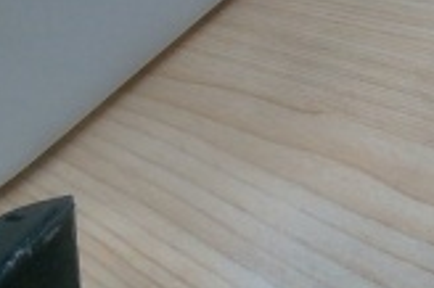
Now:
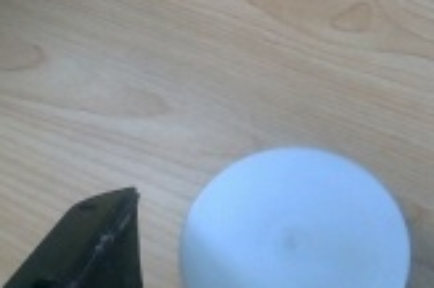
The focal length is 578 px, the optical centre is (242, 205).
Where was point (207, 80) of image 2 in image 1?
out of view
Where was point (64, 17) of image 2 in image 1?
out of view
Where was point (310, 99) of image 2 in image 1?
out of view
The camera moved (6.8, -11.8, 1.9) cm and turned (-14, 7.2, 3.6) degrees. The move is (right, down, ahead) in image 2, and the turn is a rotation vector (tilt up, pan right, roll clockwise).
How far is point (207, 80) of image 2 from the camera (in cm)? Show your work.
Same point in image 1: out of view, so can't triangulate
Depth by eye ≈ 18.5 cm
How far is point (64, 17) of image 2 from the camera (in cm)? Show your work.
Same point in image 1: out of view, so can't triangulate
Depth by eye ≈ 20.3 cm
